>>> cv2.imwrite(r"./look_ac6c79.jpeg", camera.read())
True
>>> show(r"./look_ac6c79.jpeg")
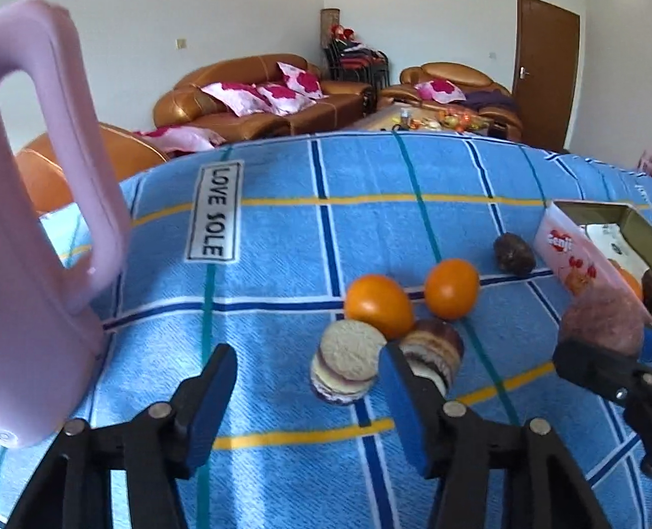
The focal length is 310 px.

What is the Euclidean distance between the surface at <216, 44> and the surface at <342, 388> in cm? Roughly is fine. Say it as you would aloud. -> two hundred ninety-five centimetres
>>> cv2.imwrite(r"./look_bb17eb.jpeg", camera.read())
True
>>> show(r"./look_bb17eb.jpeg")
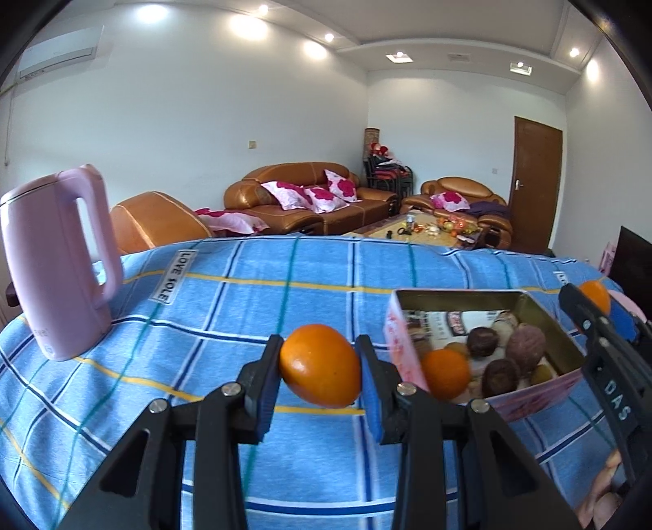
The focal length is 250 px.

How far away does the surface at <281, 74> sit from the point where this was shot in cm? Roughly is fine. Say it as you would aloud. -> two hundred twenty-three centimetres
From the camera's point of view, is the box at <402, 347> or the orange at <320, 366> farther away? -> the box
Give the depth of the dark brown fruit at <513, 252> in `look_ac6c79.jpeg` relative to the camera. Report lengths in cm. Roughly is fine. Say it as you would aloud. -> twenty centimetres
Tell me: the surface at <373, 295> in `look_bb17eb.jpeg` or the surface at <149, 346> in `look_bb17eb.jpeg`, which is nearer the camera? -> the surface at <149, 346> in `look_bb17eb.jpeg`
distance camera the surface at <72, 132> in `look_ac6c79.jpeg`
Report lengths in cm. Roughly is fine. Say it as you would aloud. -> nine centimetres
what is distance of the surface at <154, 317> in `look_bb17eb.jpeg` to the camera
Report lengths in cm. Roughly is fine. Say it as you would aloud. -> twenty-five centimetres
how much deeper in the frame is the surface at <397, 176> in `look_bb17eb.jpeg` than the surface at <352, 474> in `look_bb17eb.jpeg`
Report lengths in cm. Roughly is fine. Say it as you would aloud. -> three hundred twenty-nine centimetres
